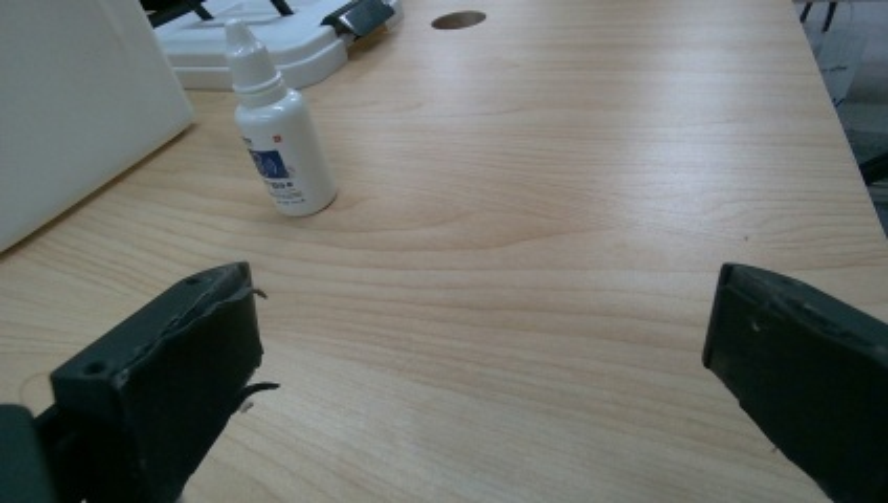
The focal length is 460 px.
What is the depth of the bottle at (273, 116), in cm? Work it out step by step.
Real size ≈ 2.7 cm
Endpoints: (242, 130), (303, 103)
Apparent size = √((303 - 242)² + (130 - 103)²) = 67 px
Depth = focal length · real size / apparent size = 460 · 2.7 / 67 = 18.5 cm
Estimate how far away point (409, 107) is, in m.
0.28
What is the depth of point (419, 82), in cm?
31.0
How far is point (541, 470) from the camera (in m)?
0.11
